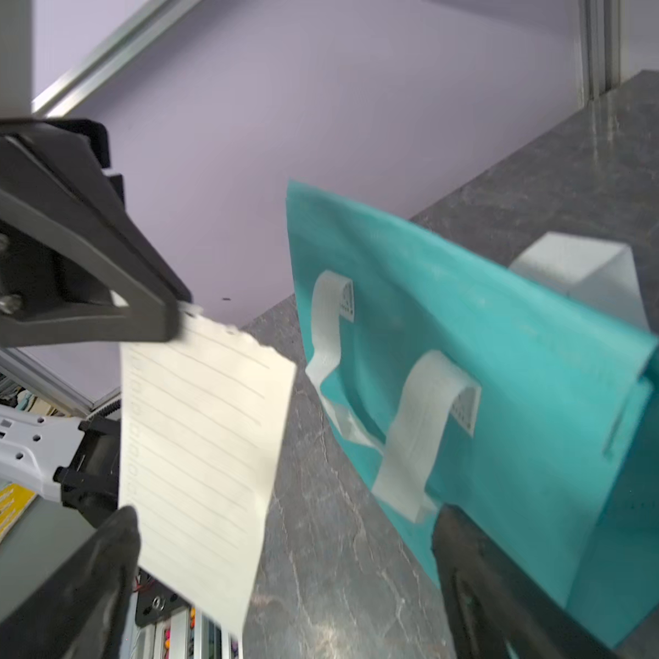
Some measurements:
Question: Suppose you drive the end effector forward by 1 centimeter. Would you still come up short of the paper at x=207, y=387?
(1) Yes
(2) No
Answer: 1

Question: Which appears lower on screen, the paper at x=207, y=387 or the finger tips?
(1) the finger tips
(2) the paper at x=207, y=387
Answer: 1

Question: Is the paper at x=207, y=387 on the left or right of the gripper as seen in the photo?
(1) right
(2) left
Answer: 2

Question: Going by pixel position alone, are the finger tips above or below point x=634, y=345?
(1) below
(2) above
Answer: 1

